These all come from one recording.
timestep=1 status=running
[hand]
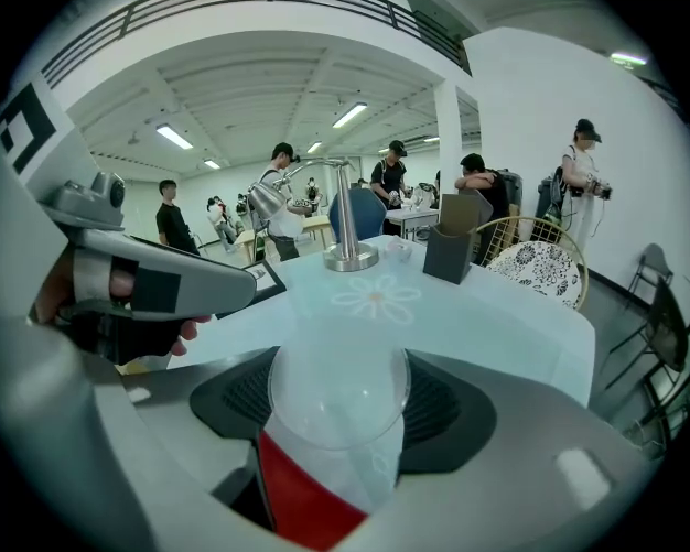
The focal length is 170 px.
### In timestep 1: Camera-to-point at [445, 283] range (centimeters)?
30 centimetres.

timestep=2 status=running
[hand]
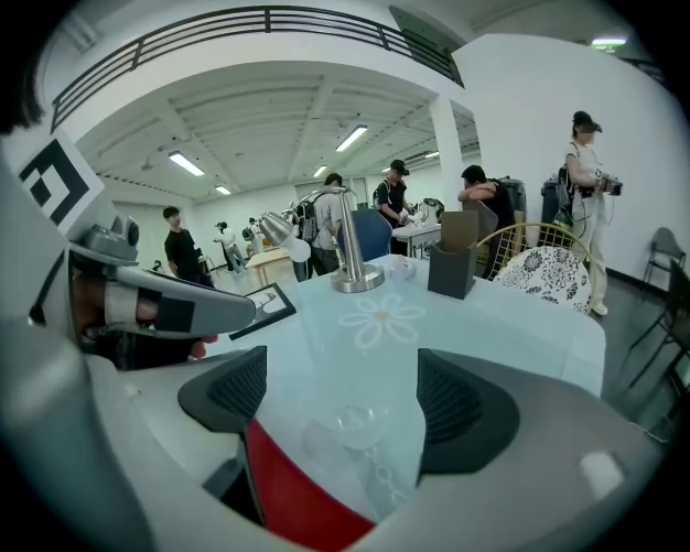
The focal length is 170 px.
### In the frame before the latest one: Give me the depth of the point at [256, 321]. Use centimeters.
26 centimetres.

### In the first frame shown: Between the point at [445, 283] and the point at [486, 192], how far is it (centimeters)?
153 centimetres.

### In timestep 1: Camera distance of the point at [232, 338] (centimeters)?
23 centimetres.

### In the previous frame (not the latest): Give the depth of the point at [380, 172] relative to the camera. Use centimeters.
184 centimetres.

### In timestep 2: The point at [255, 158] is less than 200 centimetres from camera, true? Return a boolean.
False

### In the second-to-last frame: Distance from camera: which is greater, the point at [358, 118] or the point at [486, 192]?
The point at [358, 118].

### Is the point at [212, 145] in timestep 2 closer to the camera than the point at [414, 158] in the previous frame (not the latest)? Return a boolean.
True

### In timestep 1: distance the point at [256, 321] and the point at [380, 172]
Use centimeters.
217 centimetres.

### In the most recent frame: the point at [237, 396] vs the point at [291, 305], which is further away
The point at [291, 305].

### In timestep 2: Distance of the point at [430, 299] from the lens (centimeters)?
32 centimetres.

